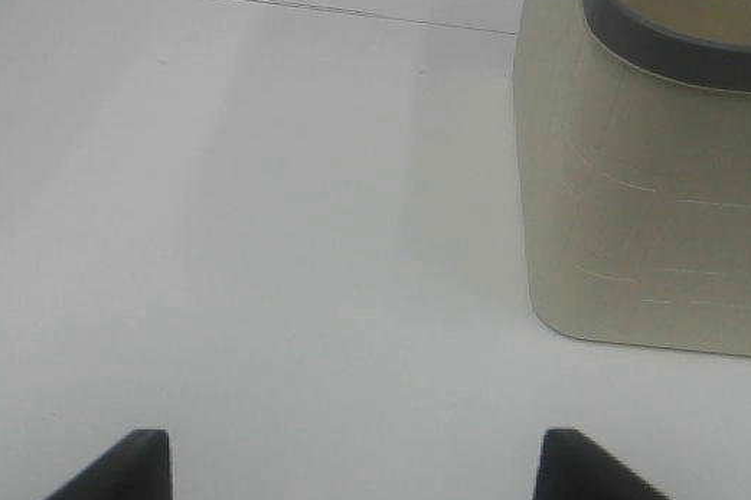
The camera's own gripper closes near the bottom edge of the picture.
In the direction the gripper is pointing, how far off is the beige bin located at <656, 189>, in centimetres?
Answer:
24.6
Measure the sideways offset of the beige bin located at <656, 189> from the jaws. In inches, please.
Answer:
6.1 right
